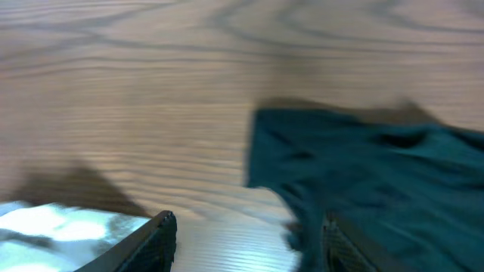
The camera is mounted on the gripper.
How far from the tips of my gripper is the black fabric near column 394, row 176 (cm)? 23.1 cm
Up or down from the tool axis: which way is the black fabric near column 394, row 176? down
